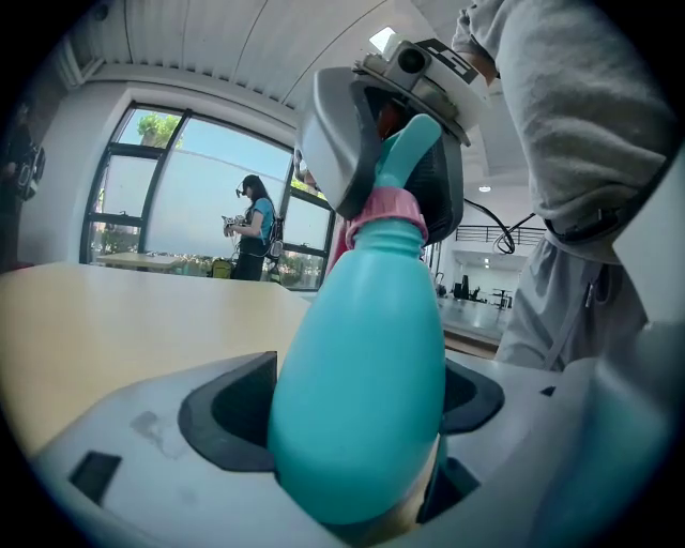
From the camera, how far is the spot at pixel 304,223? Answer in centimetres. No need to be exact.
257 centimetres

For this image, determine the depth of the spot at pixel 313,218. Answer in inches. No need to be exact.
105 inches

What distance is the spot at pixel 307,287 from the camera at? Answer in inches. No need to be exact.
113 inches

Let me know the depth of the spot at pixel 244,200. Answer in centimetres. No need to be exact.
191 centimetres

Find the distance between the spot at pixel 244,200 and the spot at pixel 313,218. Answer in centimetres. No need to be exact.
113 centimetres

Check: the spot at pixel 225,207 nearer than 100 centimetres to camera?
no

